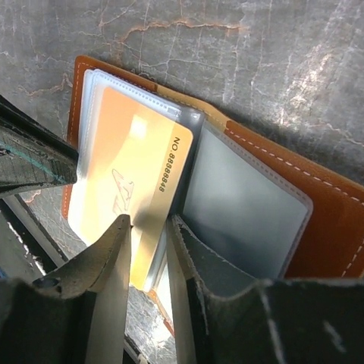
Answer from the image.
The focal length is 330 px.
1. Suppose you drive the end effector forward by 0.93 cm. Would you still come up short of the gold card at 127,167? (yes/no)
yes
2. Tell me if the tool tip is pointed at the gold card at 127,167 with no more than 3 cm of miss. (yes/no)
yes
